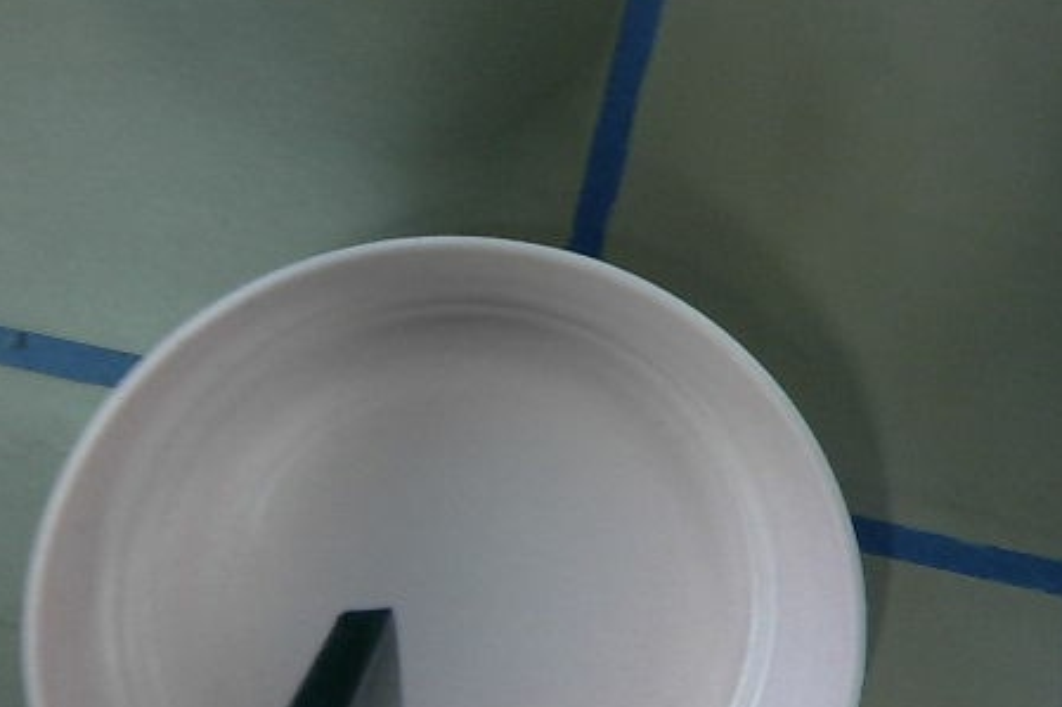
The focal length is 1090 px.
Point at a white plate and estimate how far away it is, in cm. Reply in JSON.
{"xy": [488, 438], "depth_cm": 31.0}
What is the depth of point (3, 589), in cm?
31.2
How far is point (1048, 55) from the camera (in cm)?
31.5
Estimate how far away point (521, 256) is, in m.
0.28
